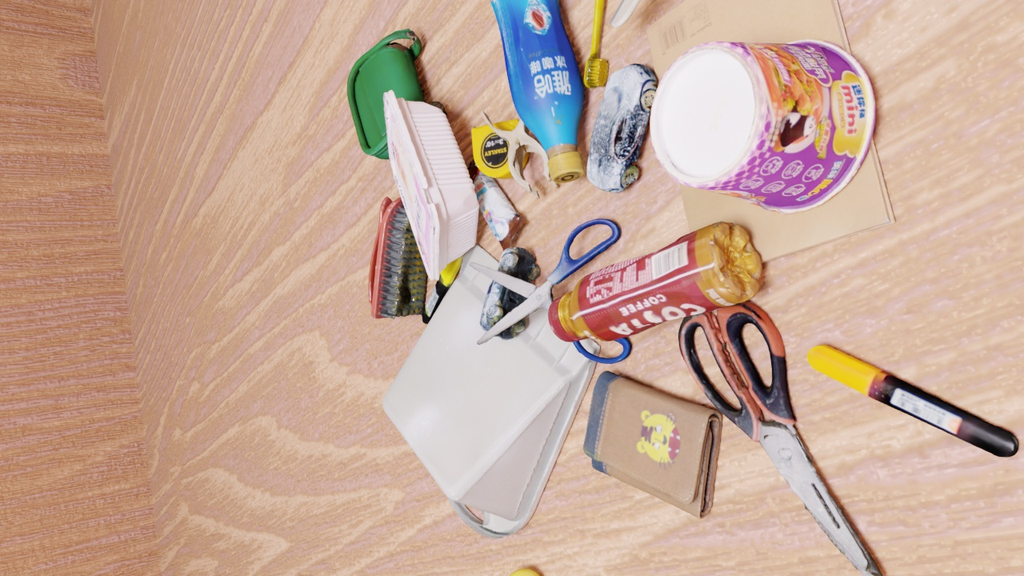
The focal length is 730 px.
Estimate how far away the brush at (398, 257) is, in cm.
88.3
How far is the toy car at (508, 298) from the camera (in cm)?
70.7
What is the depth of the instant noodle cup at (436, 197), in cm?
77.5
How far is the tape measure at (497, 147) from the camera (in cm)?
73.1
